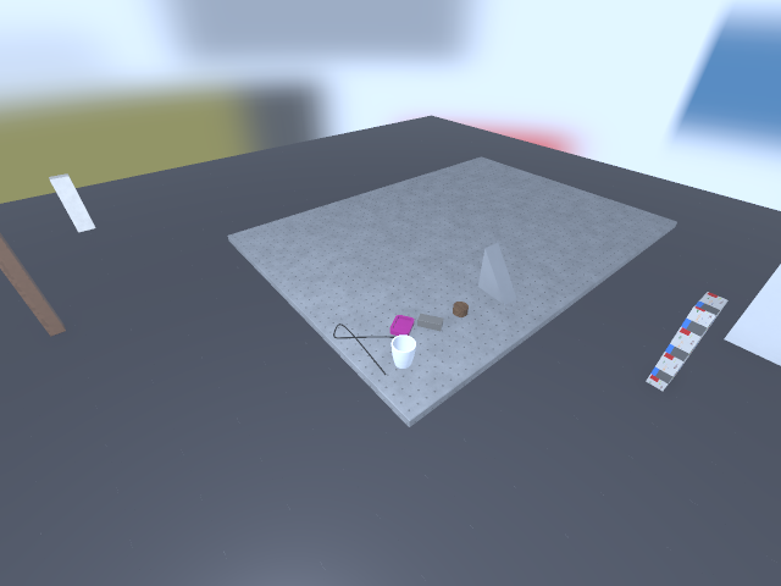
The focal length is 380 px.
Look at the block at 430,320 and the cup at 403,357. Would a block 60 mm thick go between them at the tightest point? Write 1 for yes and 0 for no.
1
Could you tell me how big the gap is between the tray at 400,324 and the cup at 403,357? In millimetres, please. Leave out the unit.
71
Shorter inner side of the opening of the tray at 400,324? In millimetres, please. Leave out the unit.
45
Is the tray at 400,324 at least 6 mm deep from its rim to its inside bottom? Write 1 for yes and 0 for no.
1
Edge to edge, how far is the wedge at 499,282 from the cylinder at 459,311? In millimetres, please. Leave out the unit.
123
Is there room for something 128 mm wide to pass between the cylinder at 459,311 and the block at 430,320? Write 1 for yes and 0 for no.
0
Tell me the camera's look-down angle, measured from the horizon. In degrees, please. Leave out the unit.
38
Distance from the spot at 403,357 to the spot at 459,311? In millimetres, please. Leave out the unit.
293
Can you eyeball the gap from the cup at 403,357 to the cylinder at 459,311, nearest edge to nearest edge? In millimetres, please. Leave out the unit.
233
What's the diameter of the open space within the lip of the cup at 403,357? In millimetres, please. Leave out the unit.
58
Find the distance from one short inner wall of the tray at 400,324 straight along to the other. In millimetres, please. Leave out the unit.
62
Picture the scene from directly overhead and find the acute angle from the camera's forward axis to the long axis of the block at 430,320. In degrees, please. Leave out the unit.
72
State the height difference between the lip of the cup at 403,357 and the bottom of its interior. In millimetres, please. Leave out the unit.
67
